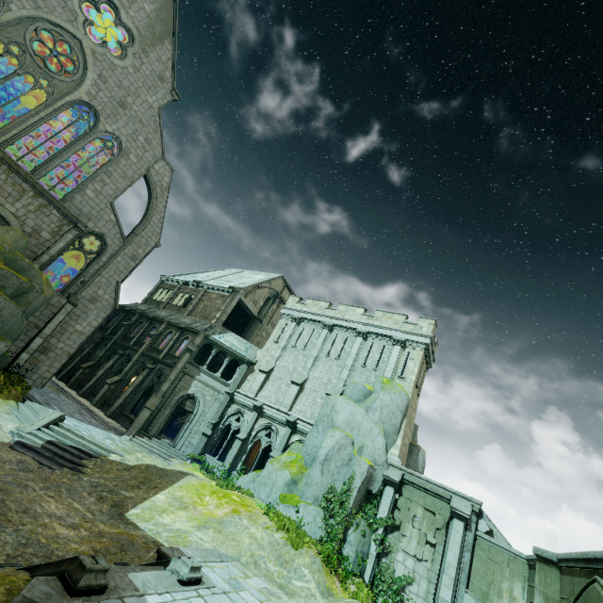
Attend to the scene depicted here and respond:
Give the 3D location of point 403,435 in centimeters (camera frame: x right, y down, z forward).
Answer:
(657, 863, 1938)

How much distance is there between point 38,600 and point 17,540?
157 inches

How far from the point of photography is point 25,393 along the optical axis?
55.9ft

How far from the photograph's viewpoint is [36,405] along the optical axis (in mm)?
16531

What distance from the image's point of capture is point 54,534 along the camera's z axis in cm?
835

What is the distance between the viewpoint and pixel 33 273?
18.5 meters

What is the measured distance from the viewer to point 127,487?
13422 mm

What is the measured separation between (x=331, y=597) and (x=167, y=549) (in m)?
7.94

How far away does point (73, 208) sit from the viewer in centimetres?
2191

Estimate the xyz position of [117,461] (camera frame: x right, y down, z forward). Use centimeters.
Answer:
(-919, 797, 1505)

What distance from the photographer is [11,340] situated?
17.8 meters

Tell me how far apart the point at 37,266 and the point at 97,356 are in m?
12.2

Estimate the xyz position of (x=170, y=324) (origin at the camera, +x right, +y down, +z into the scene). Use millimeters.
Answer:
(-12622, 2217, 28953)

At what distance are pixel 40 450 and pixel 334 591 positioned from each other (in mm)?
14079

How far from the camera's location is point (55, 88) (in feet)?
66.2

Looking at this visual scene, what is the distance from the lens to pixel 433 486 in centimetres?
1644

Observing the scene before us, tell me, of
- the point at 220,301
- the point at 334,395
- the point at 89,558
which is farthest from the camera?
the point at 220,301

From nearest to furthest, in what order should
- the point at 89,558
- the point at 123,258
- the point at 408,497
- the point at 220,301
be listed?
the point at 89,558 → the point at 408,497 → the point at 123,258 → the point at 220,301

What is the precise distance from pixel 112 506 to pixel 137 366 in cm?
1656

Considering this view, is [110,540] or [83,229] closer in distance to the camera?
[110,540]

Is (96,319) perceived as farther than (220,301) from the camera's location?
No

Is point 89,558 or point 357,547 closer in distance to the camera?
point 89,558

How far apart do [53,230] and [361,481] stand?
25.7 meters
